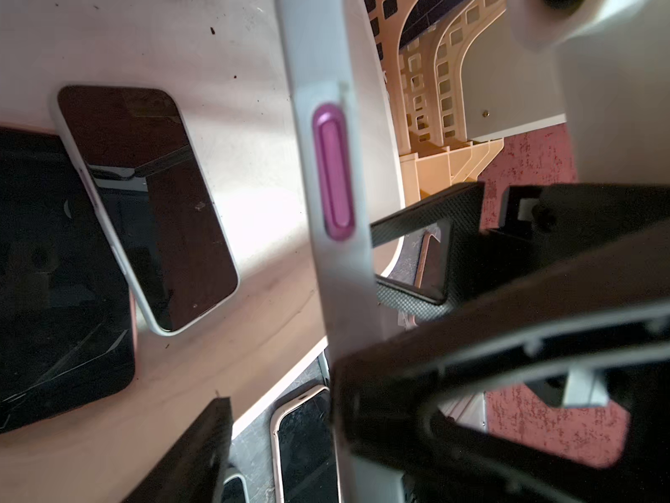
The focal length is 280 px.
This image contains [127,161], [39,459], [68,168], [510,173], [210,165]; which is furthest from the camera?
[510,173]

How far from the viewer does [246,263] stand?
0.242m

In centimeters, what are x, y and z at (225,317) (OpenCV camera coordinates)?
(-9.0, 5.0, 22.5)

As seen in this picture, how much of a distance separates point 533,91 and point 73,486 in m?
0.430

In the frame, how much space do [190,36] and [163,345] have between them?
0.214 metres

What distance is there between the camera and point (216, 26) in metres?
0.219

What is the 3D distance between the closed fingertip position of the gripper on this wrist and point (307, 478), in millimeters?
256

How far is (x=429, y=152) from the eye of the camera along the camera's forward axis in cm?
31.1

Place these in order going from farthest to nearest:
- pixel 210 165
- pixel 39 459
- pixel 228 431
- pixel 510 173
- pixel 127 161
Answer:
pixel 510 173 > pixel 210 165 > pixel 127 161 > pixel 39 459 > pixel 228 431

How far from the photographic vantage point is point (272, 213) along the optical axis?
0.857 feet

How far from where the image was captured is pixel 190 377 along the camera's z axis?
7.16 inches

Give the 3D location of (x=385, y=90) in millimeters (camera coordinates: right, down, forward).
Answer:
(46, -137, 258)

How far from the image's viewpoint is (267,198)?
0.843ft

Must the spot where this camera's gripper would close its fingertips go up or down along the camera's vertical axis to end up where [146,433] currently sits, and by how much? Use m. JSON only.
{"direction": "down", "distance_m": 0.042}

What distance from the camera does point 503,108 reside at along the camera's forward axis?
1.005ft

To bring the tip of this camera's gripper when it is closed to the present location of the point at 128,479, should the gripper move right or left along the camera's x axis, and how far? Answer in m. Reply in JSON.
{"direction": "left", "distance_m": 0.089}

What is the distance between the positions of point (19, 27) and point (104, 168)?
0.245 ft

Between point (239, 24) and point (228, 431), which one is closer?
point (228, 431)

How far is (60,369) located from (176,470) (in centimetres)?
14.6

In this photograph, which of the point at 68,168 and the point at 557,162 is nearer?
the point at 68,168

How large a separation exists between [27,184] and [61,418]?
0.398 feet

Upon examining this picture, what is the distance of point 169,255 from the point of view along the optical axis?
0.195 metres

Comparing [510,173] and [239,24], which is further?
[510,173]

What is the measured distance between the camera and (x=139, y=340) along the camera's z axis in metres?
0.183

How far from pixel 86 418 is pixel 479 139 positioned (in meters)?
0.419

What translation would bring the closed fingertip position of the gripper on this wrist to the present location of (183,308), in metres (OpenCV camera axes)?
(-0.107, -0.010, 0.106)

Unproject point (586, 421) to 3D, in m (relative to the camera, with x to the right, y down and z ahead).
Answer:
(0.515, 0.326, 0.608)
